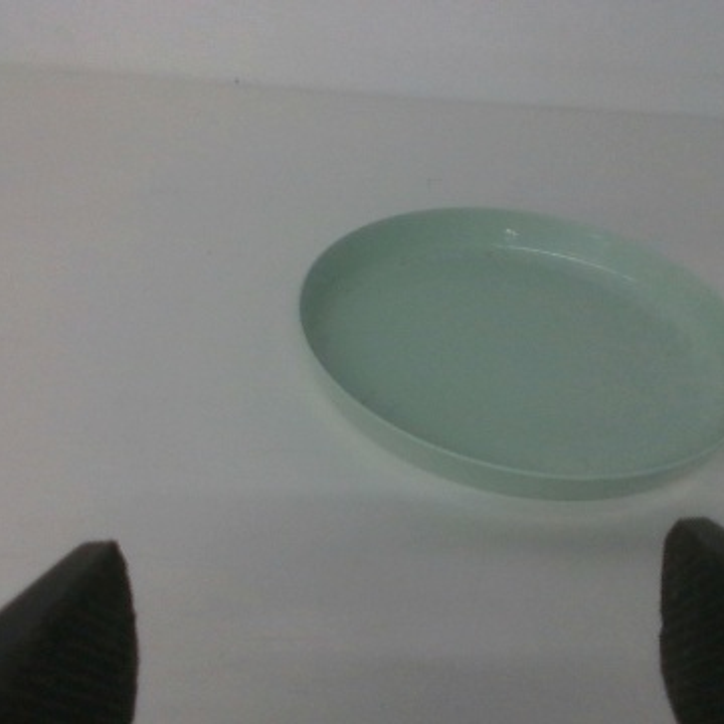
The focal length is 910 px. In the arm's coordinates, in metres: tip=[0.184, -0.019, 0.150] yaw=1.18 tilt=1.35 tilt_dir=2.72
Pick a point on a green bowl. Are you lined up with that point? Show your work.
Green bowl: pixel (525, 346)
Where the gripper would land if lowered straight down: below the picture
Gap right in the picture ~ 0.070 m
Gap up in the picture ~ 0.235 m
Picture right, in the arm's axes = (cos(yaw), sin(yaw)) = (cos(1.18), sin(1.18)) = (0.381, 0.925)
Picture up, in the arm's axes = (-sin(yaw), cos(yaw)) = (-0.925, 0.381)
Move = gap right * picture right + gap up * picture up = 0.070 * (0.381, 0.925) + 0.235 * (-0.925, 0.381) = (-0.191, 0.154) m
New position = tip + move = (0.184, -0.019) + (-0.191, 0.154) = (-0.007, 0.135) m
Distance to move = sqrt((-0.191)**2 + 0.154**2) = 0.245 m
Lined up (within 0.02 m)? 0.245 >= 0.02, so no
